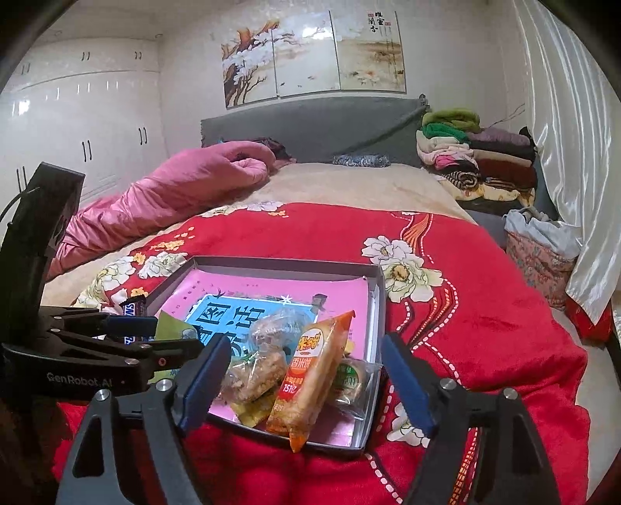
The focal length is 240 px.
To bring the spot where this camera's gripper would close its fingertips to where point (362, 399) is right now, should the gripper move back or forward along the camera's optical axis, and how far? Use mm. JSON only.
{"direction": "forward", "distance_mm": 24}

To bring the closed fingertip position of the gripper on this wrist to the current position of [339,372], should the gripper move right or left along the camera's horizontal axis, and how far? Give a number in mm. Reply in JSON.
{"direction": "right", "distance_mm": 22}

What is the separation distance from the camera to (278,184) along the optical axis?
104.2 cm

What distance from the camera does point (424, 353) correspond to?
0.613ft

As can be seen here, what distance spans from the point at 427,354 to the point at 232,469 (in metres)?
0.188

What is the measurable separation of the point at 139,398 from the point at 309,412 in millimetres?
103

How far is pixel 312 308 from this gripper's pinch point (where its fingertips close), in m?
0.153

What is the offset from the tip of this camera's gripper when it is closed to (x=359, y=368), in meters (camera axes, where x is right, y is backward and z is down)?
(0.037, -0.034, 0.035)

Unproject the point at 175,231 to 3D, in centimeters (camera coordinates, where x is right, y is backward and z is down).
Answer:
(-36.2, -57.5, -11.1)

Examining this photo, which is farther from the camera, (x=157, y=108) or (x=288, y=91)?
(x=157, y=108)

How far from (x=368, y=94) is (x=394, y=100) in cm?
27.3

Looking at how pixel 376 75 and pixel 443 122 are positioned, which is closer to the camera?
pixel 443 122

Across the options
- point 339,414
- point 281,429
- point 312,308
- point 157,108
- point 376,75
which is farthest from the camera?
point 157,108

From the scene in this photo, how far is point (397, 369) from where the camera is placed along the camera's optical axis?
0.293ft

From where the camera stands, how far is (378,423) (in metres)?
0.162

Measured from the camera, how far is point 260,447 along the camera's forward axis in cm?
13.5

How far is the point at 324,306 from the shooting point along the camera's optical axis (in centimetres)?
28.2

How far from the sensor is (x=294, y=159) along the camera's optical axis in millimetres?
1920

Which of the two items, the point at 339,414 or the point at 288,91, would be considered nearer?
the point at 339,414

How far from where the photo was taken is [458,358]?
17.6 cm

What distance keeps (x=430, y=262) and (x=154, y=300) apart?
0.425 metres

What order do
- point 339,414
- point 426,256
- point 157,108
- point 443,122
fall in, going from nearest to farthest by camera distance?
1. point 339,414
2. point 426,256
3. point 443,122
4. point 157,108

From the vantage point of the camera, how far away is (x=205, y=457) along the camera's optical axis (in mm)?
128

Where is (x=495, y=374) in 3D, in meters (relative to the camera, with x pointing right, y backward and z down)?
(0.171, -0.153, 0.094)

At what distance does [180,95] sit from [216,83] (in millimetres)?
537

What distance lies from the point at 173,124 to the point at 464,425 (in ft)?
10.652

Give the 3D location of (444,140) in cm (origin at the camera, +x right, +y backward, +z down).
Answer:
(91.5, -122.9, -87.9)
